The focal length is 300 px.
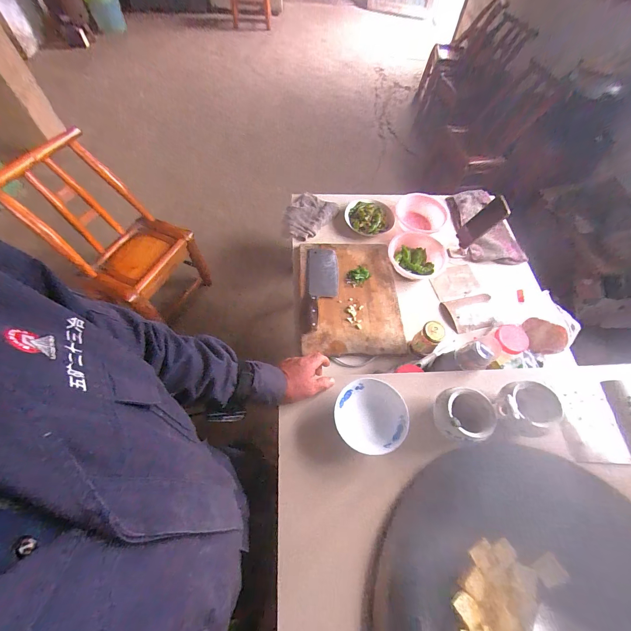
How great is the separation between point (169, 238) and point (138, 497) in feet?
4.555

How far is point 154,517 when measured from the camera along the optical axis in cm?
20.1

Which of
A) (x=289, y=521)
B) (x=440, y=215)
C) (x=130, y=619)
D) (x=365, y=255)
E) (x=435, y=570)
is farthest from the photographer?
(x=440, y=215)

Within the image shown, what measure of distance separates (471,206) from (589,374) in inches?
32.23

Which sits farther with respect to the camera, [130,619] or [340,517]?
[340,517]

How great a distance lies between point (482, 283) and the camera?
3.499 ft

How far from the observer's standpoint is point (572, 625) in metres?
0.520

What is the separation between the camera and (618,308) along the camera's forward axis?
1492 mm

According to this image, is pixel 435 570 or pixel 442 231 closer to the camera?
pixel 435 570

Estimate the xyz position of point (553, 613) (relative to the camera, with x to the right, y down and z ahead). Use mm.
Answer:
(428, 535, 540)

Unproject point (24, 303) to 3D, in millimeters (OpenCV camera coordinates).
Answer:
(-212, -8, 219)

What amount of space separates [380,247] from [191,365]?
30.57 inches

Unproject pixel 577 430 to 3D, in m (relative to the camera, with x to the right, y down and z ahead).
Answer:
(0.524, 0.229, 0.601)

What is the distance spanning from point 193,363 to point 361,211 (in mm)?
852

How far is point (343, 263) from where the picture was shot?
3.267 ft

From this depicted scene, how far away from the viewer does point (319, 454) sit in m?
0.555

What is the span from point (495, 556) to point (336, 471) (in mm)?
376

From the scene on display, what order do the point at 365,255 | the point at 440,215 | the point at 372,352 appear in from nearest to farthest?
the point at 372,352 → the point at 365,255 → the point at 440,215

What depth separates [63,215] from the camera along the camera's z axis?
1.209m

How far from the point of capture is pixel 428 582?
54.1 centimetres

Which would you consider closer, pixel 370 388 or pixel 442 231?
pixel 370 388

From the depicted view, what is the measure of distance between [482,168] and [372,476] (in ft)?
8.222

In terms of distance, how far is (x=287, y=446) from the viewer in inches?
21.64
